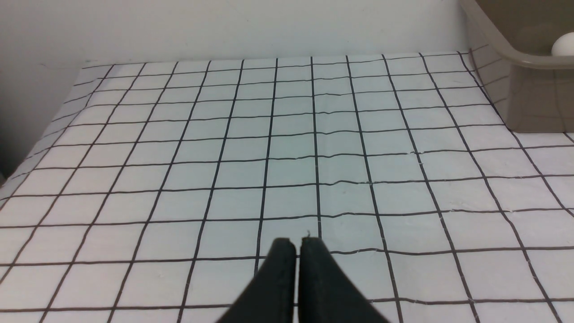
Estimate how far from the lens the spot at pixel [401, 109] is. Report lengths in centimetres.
I'd estimate 43.8 centimetres.
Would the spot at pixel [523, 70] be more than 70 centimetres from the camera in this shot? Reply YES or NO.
NO.
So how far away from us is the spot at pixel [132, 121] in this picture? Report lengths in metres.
The spot at pixel [132, 121] sits about 0.450 metres away.
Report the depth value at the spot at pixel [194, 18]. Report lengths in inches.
About 20.9 inches.
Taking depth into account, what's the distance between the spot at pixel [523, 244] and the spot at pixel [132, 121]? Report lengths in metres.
About 0.390 metres apart.
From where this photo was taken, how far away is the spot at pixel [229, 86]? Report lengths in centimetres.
Approximately 50.4 centimetres.
